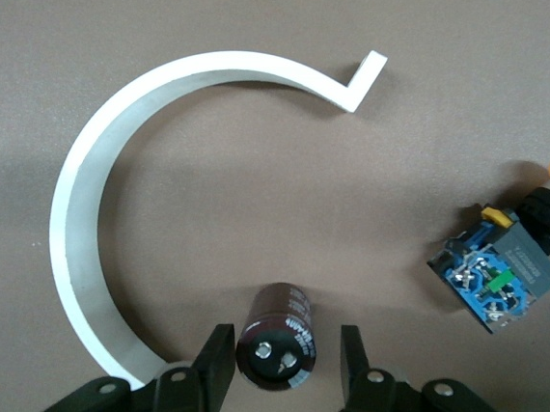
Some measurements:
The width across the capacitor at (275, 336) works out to 27 millimetres.
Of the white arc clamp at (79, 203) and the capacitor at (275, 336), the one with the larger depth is the white arc clamp.
